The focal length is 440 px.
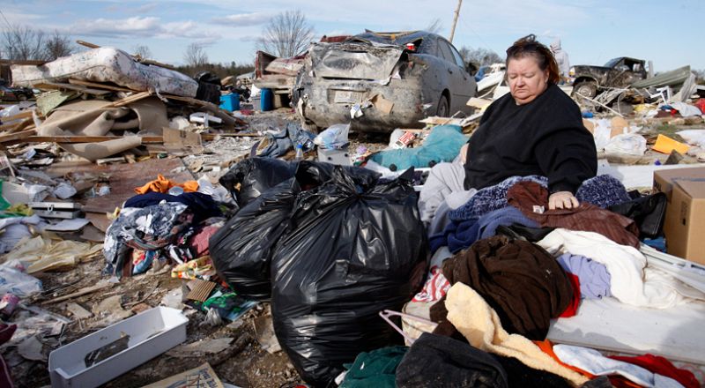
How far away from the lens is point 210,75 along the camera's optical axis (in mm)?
10961

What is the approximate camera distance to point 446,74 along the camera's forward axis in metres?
6.43

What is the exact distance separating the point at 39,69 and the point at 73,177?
3000 millimetres

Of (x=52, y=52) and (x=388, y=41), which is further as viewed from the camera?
(x=52, y=52)

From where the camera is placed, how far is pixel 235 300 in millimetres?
2510

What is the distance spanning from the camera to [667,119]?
28.0 feet

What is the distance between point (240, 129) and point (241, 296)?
684 centimetres

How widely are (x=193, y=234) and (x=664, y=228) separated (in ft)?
9.19

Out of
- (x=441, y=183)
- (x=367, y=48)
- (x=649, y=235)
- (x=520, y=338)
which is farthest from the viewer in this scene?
(x=367, y=48)

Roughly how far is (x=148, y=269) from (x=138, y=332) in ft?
2.58

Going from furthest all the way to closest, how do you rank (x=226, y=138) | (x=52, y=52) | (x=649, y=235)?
(x=52, y=52), (x=226, y=138), (x=649, y=235)

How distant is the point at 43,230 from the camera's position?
11.6 ft

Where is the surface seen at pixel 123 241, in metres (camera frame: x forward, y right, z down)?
(2.97, -1.55, 0.32)

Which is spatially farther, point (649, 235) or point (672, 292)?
point (649, 235)

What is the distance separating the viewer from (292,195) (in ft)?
7.78

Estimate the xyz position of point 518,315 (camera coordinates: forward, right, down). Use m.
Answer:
(1.52, 0.58, 0.42)

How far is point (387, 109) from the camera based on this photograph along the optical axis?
5.67 meters

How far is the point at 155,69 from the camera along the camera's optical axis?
734cm

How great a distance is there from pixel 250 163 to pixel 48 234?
1798mm

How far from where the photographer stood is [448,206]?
2531 mm

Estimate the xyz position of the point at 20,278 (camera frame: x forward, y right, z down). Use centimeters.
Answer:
(282, -214, 54)

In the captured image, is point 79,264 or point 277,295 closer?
point 277,295

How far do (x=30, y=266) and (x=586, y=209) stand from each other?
11.4 feet
